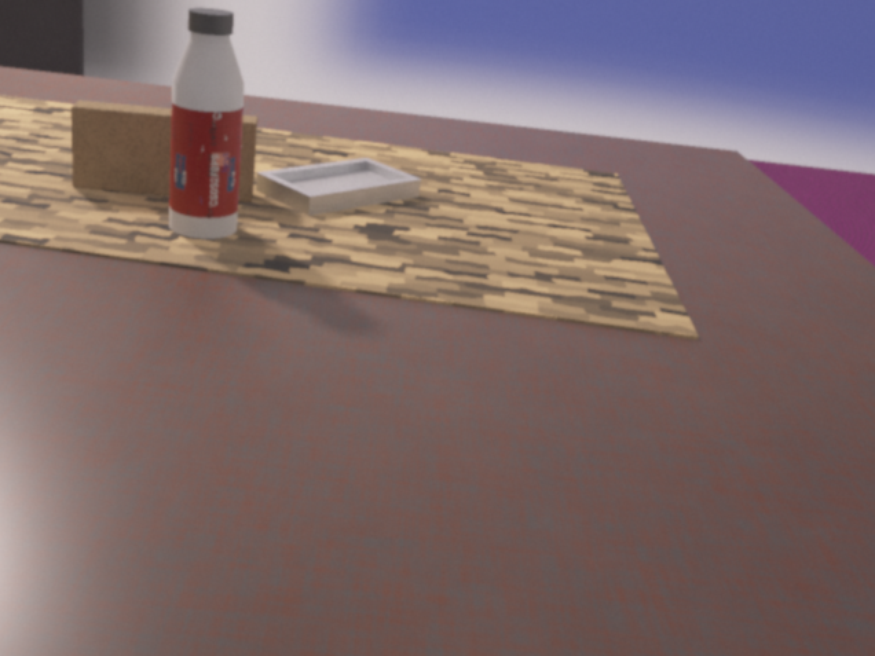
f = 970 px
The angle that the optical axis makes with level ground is 24°.
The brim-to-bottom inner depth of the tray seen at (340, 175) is 0.3 in.
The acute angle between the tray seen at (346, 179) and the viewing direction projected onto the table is 41°.
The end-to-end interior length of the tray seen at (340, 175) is 4.2 in.
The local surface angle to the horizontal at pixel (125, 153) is 90°.
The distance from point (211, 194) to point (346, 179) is 7.3 in.
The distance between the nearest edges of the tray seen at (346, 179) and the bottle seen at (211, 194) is 2.5 in.
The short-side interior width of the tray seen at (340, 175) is 2.1 in.
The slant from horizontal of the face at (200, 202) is 90°.
